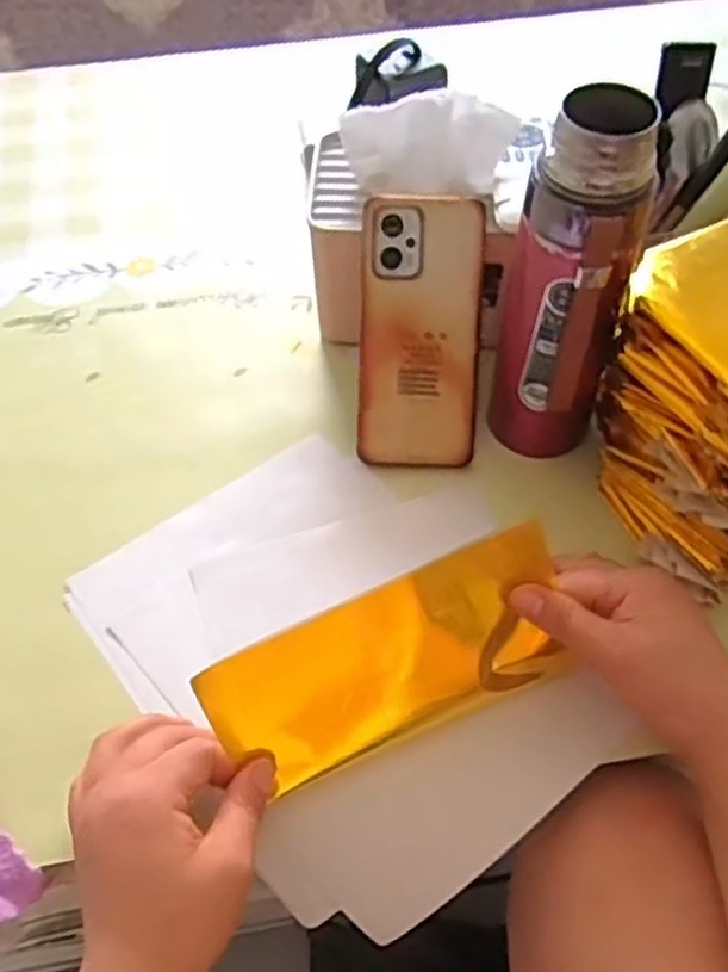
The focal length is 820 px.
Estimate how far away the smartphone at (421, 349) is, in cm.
52.4
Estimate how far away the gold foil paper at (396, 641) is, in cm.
41.9
